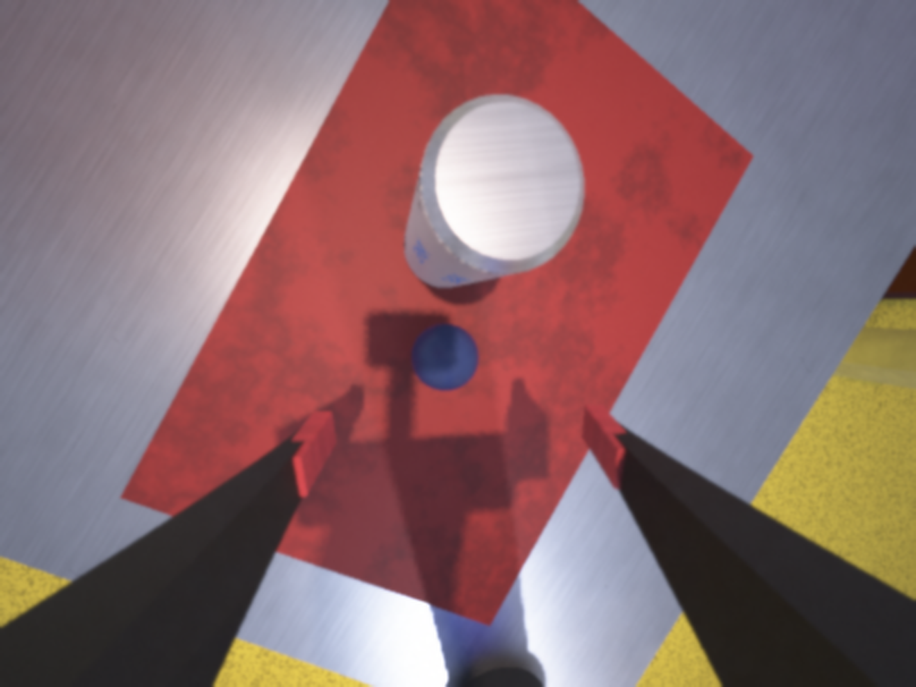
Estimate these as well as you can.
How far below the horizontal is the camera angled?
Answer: 77°
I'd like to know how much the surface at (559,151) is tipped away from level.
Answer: 1°
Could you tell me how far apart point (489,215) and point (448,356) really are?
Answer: 10.8 cm
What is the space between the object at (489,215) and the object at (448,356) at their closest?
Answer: 2.3 cm
